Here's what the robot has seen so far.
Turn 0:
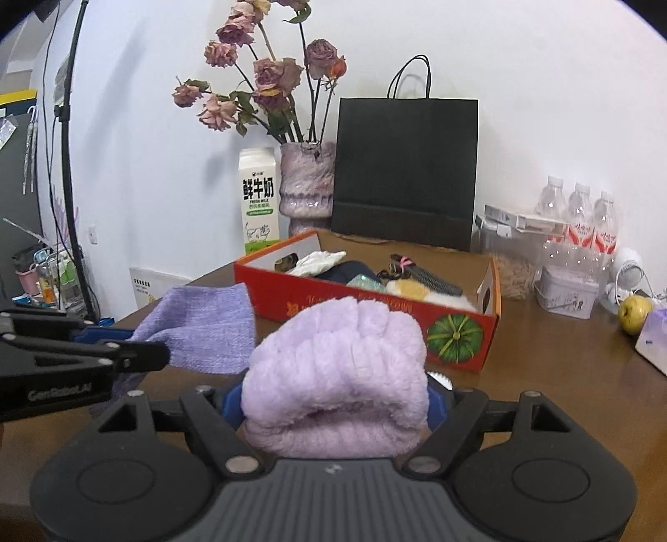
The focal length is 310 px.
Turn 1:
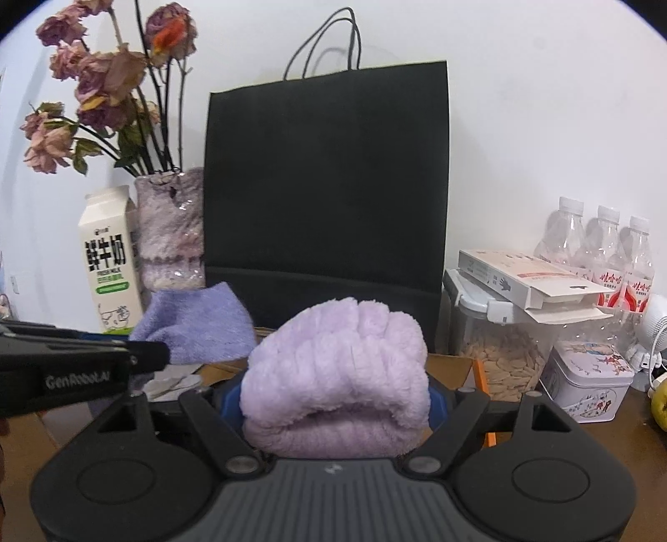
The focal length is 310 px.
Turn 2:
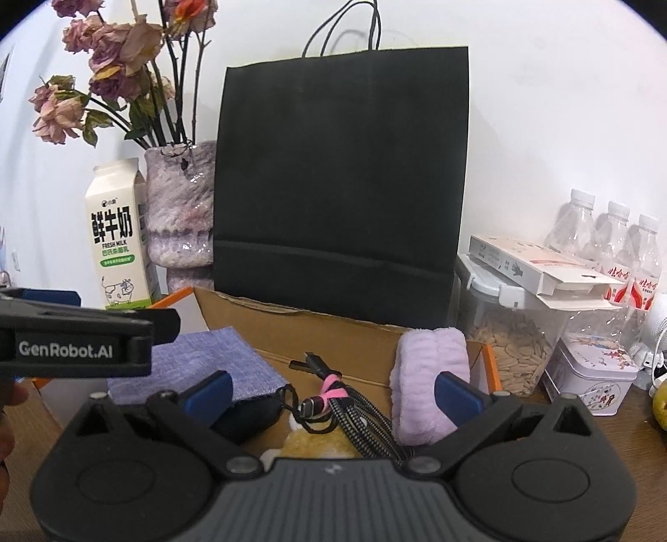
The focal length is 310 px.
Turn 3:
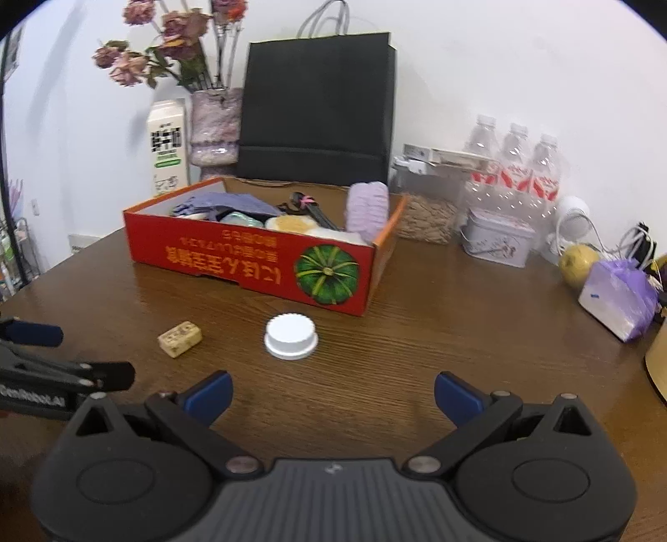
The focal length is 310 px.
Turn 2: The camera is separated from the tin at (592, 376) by 22 centimeters.
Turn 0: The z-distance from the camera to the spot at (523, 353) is 33 centimeters.
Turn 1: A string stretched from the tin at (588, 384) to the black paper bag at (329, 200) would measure 31 centimeters.
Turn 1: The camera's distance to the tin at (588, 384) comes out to 22 centimeters.
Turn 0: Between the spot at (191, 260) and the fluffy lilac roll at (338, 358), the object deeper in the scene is the spot at (191, 260).
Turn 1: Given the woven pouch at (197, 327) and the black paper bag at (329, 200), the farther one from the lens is the black paper bag.
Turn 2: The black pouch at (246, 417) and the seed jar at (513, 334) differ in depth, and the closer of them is the black pouch.
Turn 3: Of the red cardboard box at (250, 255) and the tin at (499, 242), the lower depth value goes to the red cardboard box.
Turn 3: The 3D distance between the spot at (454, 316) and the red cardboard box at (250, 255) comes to 21 centimeters.
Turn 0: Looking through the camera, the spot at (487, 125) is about 47 centimeters away.
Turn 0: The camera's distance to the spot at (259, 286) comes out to 38 centimeters.
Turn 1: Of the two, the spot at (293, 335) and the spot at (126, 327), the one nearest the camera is the spot at (293, 335).
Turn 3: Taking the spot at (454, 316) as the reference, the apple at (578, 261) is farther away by 5 centimeters.
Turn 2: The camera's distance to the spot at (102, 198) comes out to 28 centimeters.
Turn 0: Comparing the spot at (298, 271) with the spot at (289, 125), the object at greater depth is the spot at (289, 125).
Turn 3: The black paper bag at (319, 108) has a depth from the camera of 41 centimeters.
